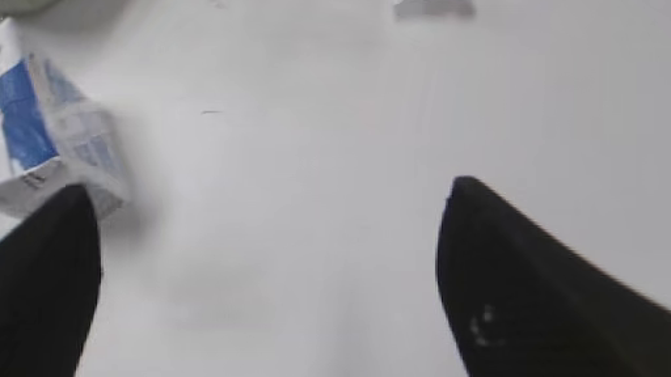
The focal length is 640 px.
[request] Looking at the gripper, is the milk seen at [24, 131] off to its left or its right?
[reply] Left.
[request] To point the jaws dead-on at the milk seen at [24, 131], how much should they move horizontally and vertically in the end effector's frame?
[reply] Left by 0.087 meters / down by 0.033 meters.
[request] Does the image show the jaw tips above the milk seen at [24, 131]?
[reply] No.
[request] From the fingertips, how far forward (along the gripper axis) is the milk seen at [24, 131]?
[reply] Around 0.110 meters.
